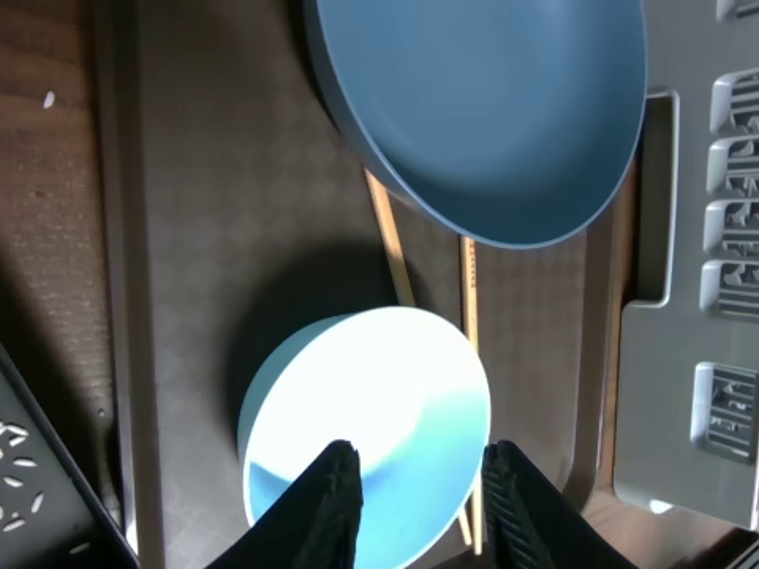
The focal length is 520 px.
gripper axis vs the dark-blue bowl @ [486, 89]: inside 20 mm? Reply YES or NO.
NO.
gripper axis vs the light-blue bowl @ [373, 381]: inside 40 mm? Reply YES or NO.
NO.
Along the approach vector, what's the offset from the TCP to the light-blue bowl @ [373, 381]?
14.0 cm.
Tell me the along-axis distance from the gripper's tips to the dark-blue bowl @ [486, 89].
23.4 cm.
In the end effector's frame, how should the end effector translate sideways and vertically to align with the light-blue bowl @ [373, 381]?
Left: 2.2 cm, down: 8.5 cm.
